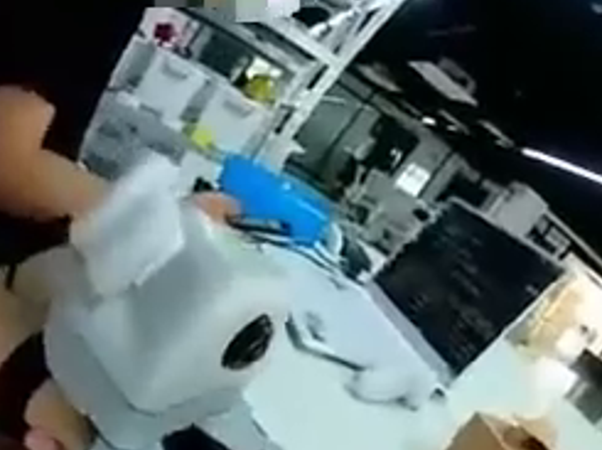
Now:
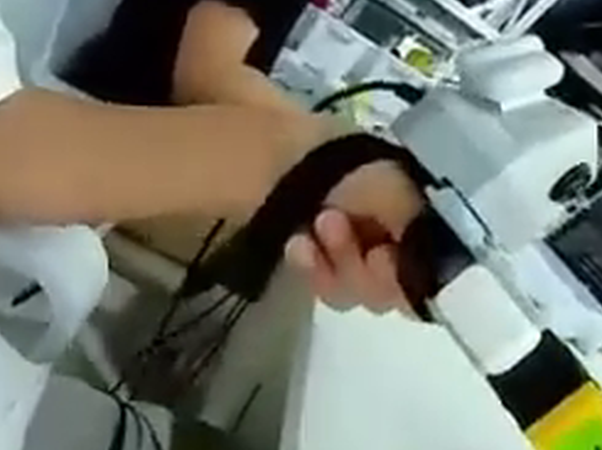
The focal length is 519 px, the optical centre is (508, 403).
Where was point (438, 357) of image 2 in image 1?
out of view
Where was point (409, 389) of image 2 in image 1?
out of view
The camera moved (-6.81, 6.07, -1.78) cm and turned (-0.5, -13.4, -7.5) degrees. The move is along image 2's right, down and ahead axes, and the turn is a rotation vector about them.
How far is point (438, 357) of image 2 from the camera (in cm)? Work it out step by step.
Match in image 1: out of view, so can't triangulate
Estimated depth ≈ 36.0 cm
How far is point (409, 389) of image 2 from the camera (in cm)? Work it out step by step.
Match in image 1: out of view, so can't triangulate
Estimated depth ≈ 30.2 cm
